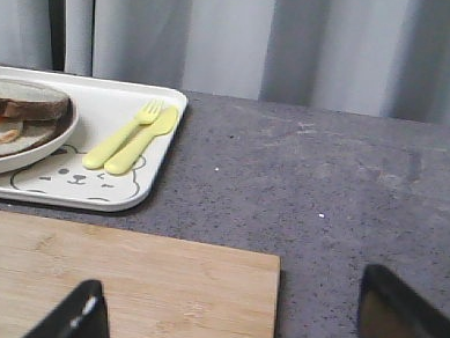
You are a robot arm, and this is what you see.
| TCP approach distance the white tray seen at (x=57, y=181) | 38 cm |
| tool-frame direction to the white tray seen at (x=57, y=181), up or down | down |
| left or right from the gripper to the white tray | left |
